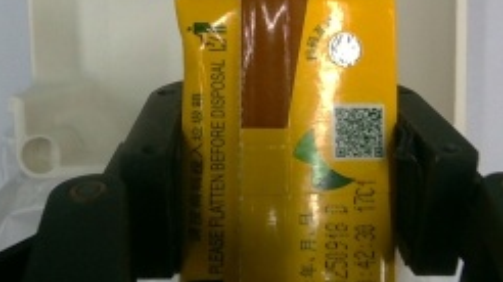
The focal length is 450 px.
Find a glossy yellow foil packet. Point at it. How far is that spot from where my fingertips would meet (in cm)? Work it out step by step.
Where the fingertips would meet: at (290, 127), depth: about 11.2 cm
Glossy yellow foil packet: at (289, 54), depth: about 8.3 cm
Forward = object depth - fingertip depth = 8.3 - 11.2 = -2.9 cm
Right of the fingertips: about -0.2 cm
Down from the fingertips: about -1.5 cm
Straight-line distance = sqrt(forward^2 + right^2 + down^2) = sqrt((-2.9)^2 + (-0.2)^2 + (-1.5)^2) = 3.3 cm
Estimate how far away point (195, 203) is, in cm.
8.5
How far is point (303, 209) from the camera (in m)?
0.083
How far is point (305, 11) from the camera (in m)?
0.083
